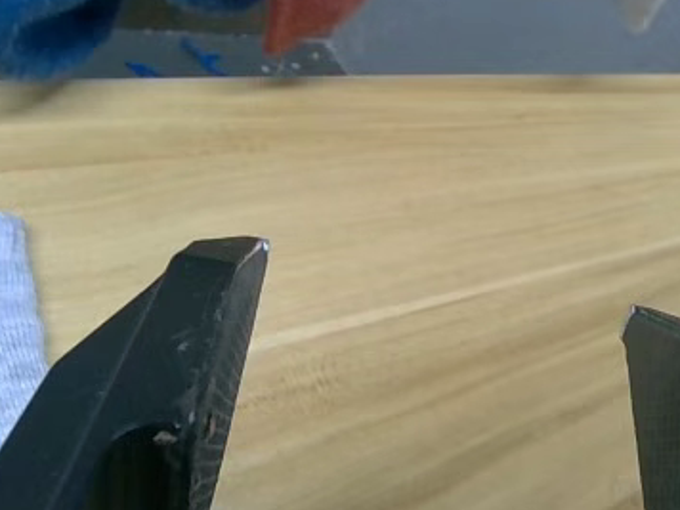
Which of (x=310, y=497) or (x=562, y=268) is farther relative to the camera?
(x=562, y=268)

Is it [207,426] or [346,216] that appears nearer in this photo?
[207,426]

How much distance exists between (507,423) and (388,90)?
0.512ft

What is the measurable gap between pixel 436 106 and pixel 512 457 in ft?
0.532

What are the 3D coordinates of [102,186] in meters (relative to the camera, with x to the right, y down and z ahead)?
(-0.075, -0.022, 0.244)

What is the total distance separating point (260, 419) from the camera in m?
0.215

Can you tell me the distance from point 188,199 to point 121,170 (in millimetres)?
23

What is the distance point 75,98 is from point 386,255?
4.72 inches

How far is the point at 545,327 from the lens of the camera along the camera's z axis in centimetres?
26.6

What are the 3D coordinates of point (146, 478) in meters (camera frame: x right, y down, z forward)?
(-0.017, 0.019, 0.066)

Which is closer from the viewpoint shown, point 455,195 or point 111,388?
point 111,388

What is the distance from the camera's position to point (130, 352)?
73mm

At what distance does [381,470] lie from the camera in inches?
8.45

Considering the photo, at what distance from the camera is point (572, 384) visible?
251mm

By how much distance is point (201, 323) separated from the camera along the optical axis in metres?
0.076

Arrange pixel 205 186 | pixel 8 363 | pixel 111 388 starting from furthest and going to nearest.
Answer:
pixel 205 186 > pixel 8 363 > pixel 111 388

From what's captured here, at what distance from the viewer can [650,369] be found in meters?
0.096

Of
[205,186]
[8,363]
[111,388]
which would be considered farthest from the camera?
[205,186]

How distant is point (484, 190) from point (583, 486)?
126 mm

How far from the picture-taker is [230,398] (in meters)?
0.082

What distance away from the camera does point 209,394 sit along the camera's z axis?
0.234 ft

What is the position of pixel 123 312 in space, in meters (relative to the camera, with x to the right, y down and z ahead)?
(-0.022, 0.006, 0.078)

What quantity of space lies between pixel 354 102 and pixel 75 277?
14.3 centimetres
